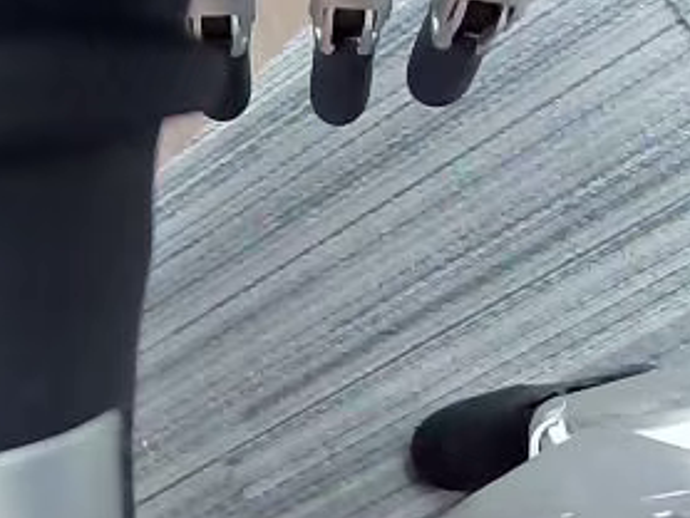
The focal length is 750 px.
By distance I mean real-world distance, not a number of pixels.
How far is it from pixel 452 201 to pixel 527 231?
0.061m

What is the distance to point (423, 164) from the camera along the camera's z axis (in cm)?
62.9

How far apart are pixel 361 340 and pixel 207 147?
0.224m

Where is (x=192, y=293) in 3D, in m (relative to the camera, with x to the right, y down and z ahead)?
(-0.135, 0.030, 0.648)

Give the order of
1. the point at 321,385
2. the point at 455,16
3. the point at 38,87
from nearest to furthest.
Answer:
the point at 38,87
the point at 455,16
the point at 321,385

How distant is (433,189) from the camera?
0.624 metres

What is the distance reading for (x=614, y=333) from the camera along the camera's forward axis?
583 mm

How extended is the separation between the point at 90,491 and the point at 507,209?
571mm

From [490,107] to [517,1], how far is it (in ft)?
1.615

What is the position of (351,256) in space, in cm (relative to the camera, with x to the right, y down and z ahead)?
(0.5, -0.3, 62.7)

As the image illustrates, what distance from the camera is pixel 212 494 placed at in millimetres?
616

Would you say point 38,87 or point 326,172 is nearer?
point 38,87

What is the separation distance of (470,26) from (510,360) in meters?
0.464

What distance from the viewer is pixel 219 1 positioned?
0.142 metres

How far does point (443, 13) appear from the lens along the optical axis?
157mm

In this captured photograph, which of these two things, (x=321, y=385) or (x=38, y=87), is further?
(x=321, y=385)

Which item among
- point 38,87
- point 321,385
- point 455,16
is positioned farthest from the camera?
point 321,385

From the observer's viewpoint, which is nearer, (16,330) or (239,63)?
(16,330)

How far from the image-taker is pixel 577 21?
62.6 cm

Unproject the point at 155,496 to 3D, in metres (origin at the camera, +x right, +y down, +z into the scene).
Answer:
(-0.164, 0.207, 0.625)

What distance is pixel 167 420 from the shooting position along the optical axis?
2.079 feet

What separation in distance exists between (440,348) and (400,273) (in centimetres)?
6.7

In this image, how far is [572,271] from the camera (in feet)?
1.952
